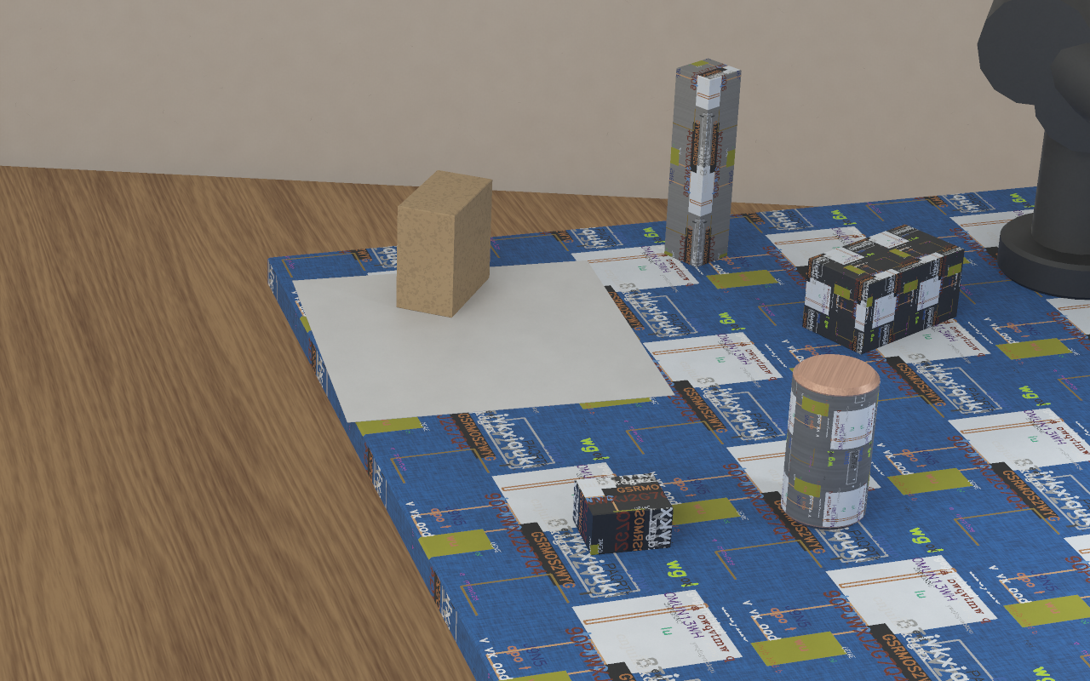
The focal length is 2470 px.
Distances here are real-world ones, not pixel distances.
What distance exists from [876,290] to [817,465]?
329mm

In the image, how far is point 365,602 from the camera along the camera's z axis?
10.854 feet

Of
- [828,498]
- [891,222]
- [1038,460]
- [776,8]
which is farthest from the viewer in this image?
[776,8]

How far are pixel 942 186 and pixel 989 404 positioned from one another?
2.53 meters

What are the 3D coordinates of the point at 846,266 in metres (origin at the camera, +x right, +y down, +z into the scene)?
(0.266, -0.066, 2.184)

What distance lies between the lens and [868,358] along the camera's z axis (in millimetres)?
2174

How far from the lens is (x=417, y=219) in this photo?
2.19 m

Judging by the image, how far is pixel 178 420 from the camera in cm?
375.3

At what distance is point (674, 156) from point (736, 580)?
1.966ft

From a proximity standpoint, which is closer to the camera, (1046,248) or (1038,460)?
(1038,460)

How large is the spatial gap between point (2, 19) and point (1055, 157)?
2.69m

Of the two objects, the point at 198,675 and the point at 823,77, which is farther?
the point at 823,77

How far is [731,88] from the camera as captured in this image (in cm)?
227.9

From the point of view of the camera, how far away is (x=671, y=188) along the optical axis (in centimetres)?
232.9

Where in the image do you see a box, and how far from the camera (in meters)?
[702, 162], 2.290 meters

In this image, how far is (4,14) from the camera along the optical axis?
4507mm

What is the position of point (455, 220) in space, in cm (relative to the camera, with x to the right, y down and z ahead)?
(-7.9, -10.5, 217.5)

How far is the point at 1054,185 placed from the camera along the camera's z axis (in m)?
2.30
